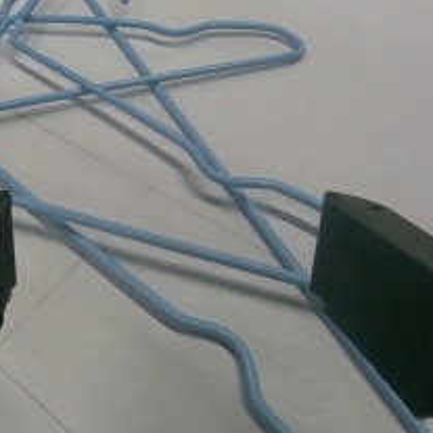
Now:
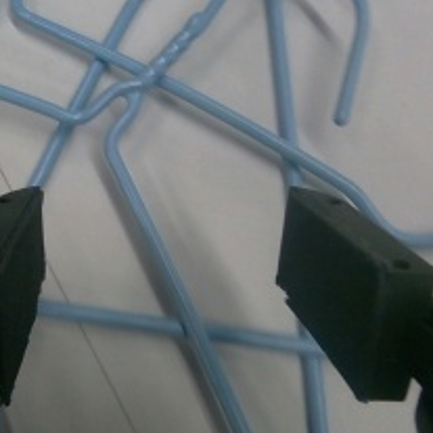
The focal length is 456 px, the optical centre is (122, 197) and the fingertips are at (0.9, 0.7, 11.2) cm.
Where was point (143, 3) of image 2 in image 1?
[12, 3]
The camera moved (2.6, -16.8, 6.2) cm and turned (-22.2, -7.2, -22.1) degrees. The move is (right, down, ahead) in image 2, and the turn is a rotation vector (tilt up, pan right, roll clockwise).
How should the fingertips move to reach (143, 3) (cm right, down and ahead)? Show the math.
Same point in image 1: (12, 3)
Lens distortion: small
With the camera's turn undone = (12, 3) rotated by (22.2, 7.2, 22.1) degrees = (191, -281)
Parallax in y = -281 - 3 = -284 px
Pixels from centre = -281 - 197 = -478 px
Depth = (focal length * move down - pixels from centre * move ahead) / parallax = (456 * (-16.8) - (-478) * 6.2) / (-284) = (-7660.8 - (-2963.6)) / (-284) = -4697.2 / (-284) = 16.5 cm
Right of the camera = (x - centre x) * depth / focal length = (143 - 122) * 16.5 / 456 = 0.8 cm
Down from the camera = (y - centre y) * depth / focal length = (3 - 197) * 16.5 / 456 = -7.0 cm
From the fingertips = (right, down, depth) - fingertips = (0.8, -7.0, 16.5) - (0.9, 0.7, 11.2) = (-0.1, -7.7, 5.3) cm
Between the fingers? no
